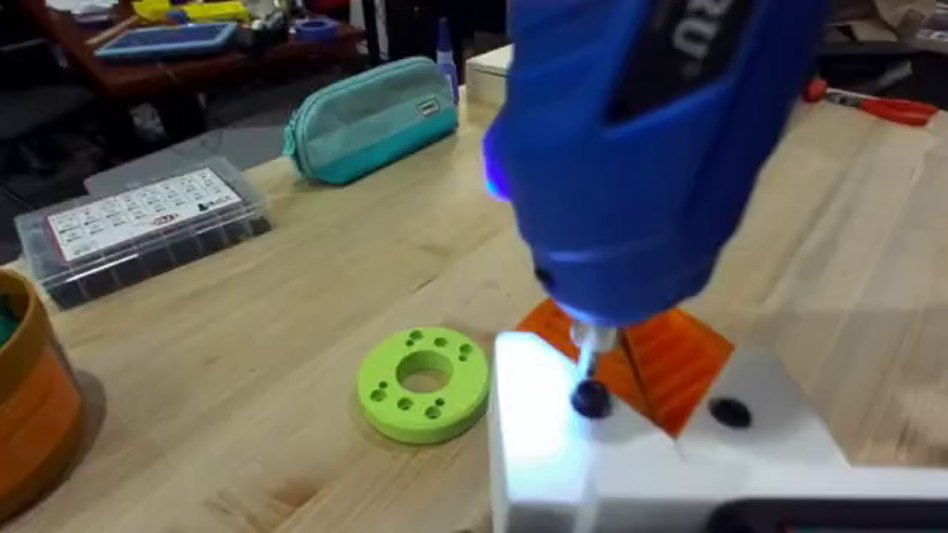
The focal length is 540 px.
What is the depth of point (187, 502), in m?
0.312
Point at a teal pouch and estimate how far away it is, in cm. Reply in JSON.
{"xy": [371, 114], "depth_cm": 62.6}
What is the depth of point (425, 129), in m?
0.679
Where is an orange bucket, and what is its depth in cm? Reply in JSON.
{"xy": [30, 407], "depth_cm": 29.1}
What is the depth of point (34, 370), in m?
0.291
